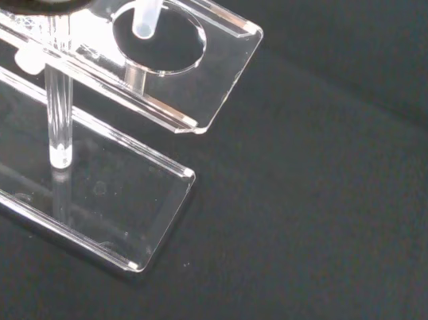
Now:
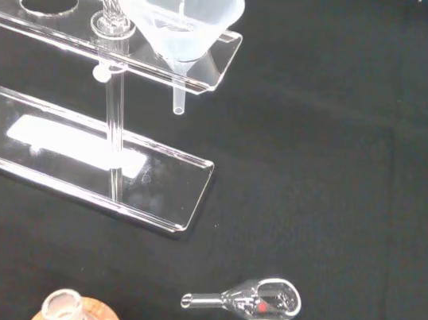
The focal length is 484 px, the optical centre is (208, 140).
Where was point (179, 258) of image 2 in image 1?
[129, 311]
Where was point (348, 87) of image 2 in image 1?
[382, 81]
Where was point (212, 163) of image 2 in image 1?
[192, 173]
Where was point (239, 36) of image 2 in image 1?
[258, 31]
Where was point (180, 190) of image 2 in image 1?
[146, 208]
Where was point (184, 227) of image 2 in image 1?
[141, 266]
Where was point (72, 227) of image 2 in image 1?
out of view
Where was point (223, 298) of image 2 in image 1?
out of view
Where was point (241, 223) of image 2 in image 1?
[219, 265]
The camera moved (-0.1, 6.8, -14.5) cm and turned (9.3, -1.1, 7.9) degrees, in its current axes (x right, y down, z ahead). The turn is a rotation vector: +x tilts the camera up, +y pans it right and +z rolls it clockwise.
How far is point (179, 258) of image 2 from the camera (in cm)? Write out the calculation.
Same point in image 1: (129, 311)
Lens distortion: small
Corrected for the turn = (129, 311) rotated by (-9.3, 1.1, -7.9) degrees = (164, 414)
Shift in y = 414 - 258 = 156 px
Pixels from centre = 414 - 140 = 274 px
Depth = (focal length · move down - pixels from centre · move ahead) / shift = (484 · 6.8 - 274 · (-14.5)) / 156 = (3291.2 - (-3973)) / 156 = 7264.2 / 156 = 46.6 cm
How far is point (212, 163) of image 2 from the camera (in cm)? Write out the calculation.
Same point in image 1: (192, 173)
Lens distortion: small
Corrected for the turn = (192, 173) rotated by (-9.3, 1.1, -7.9) degrees = (211, 255)
Shift in y = 255 - 163 = 92 px
Pixels from centre = 255 - 140 = 115 px
Depth = (focal length · move down - pixels from centre · move ahead) / shift = (484 · 6.8 - 115 · (-14.5)) / 92 = (3291.2 - (-1667.5)) / 92 = 4958.7 / 92 = 53.9 cm
